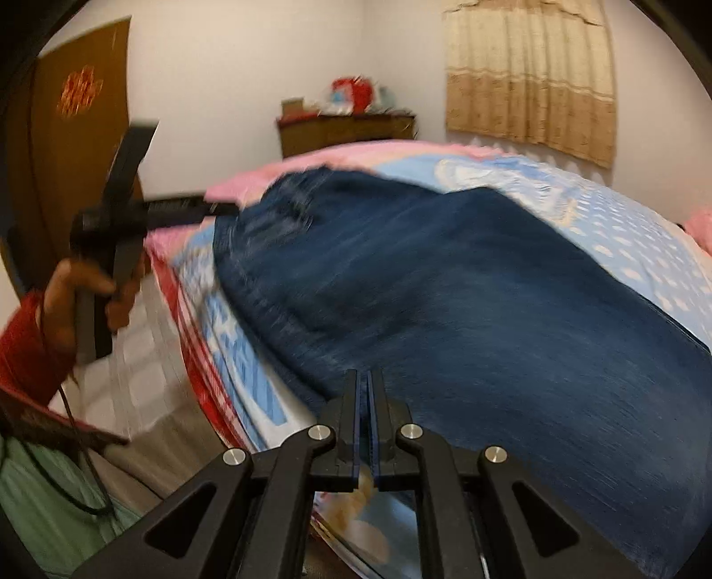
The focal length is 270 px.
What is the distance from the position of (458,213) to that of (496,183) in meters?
0.35

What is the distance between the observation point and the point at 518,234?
0.19m

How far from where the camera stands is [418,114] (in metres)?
2.08

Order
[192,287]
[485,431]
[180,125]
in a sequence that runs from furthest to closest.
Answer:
[180,125], [192,287], [485,431]

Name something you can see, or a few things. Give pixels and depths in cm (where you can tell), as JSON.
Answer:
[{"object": "jeans", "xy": [490, 290], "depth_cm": 16.6}, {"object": "brown door", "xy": [67, 134]}]

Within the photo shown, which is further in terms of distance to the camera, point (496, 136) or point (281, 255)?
point (496, 136)

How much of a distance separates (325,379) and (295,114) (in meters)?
2.29

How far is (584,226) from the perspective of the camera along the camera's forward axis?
1.018 feet

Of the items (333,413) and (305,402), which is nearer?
(333,413)

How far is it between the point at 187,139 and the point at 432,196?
80.77 inches

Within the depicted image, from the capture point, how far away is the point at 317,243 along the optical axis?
0.822 feet

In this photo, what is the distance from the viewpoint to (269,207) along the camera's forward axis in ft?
0.98

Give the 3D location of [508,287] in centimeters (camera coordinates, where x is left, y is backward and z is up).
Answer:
(-10.1, -16.5, 1.2)

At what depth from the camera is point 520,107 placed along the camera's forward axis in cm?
137.9

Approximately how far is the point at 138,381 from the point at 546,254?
1.28 meters

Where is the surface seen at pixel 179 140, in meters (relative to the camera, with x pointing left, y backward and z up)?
(1.279, -1.361, 1.185)

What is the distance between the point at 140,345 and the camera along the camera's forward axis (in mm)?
964

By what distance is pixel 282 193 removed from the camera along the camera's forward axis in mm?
306
